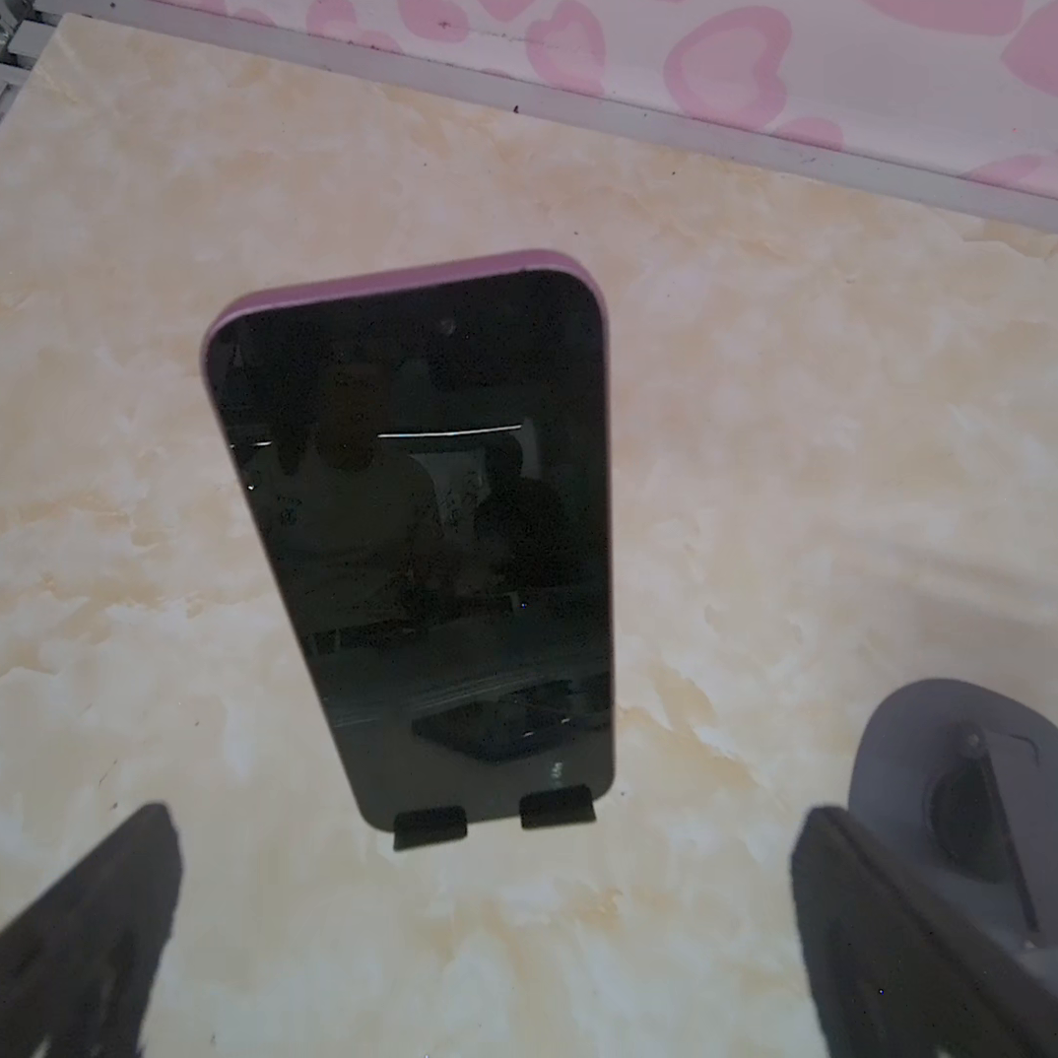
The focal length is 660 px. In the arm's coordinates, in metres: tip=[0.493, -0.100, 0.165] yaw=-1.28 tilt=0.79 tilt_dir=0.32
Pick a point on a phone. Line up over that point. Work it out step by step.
Phone: at (424, 542)
Where the gripper would land: (487, 784)
Gap right in the image: about -0.012 m
Gap up in the image: about 0.047 m
Image right, in the arm's axes = (cos(yaw), sin(yaw)) = (cos(-1.28), sin(-1.28)) = (0.287, -0.958)
Image up, in the arm's axes = (-sin(yaw), cos(yaw)) = (0.958, 0.287)
Move = gap right * image right + gap up * image up = -0.012 * (0.287, -0.958) + 0.047 * (0.958, 0.287) = (0.042, 0.025) m
Target = tip + move = (0.493, -0.100) + (0.042, 0.025) = (0.535, -0.075) m
Length of the move = sqrt(0.042^2 + 0.025^2) = 0.049 m
Already lined up (within 0.02 m)? 0.049 >= 0.02, so no
